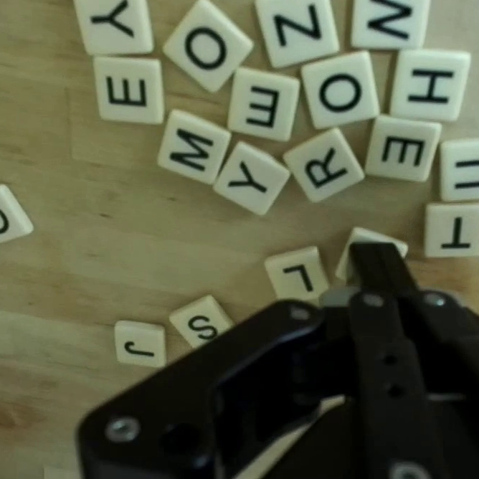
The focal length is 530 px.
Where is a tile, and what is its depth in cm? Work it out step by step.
Location: (295, 9)
Endpoints: (262, 33), (333, 15)
Size in pixels = sqrt((333 - 262)**2 + (33 - 15)**2) = 73 px
Real size ~ 1.9 cm
Depth = focal length * real size / size in pixels = 530 * 1.9 / 73 = 13.8 cm
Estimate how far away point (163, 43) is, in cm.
14.7
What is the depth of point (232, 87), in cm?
14.9
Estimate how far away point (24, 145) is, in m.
0.167
